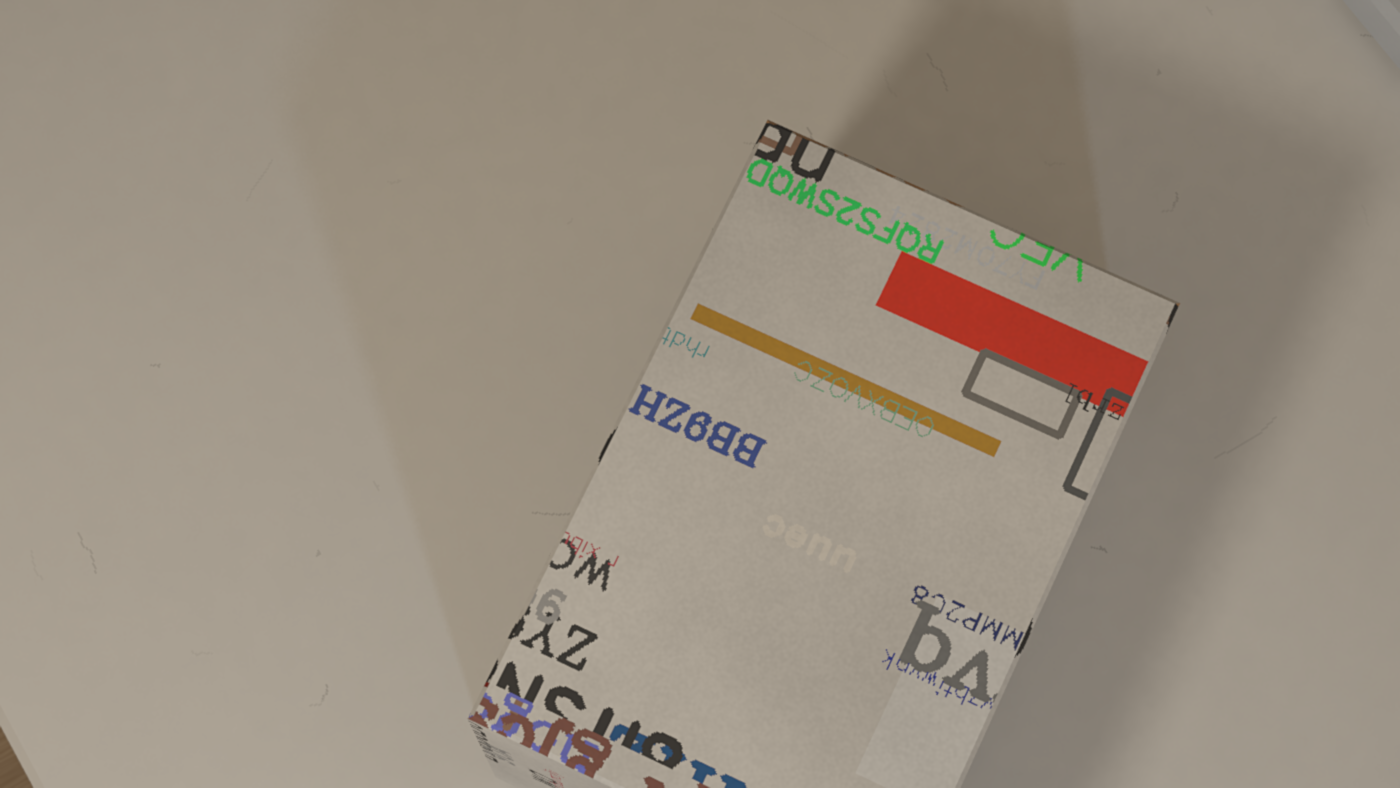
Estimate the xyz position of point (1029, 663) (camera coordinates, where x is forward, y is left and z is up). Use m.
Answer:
(0.552, -0.061, -0.050)

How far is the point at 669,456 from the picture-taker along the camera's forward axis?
19.41 inches

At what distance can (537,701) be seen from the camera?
48.2 cm

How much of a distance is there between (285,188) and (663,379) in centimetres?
11.6

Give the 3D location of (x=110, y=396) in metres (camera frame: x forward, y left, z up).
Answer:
(0.566, 0.112, 0.000)

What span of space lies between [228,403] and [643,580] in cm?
11.6

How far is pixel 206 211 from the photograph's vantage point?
57.6 cm

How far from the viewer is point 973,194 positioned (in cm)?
57.6

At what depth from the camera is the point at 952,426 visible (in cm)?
49.4

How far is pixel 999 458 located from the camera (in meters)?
0.49

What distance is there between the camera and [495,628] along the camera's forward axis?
55.4 centimetres

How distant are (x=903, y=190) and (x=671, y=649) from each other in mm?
88

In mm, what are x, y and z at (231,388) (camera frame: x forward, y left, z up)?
(566, 89, 1)

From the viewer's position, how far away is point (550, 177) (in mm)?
578

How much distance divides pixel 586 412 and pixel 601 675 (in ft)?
0.30

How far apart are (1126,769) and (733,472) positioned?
0.11 meters

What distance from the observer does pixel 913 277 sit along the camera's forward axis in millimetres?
501

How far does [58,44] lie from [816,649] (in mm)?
208
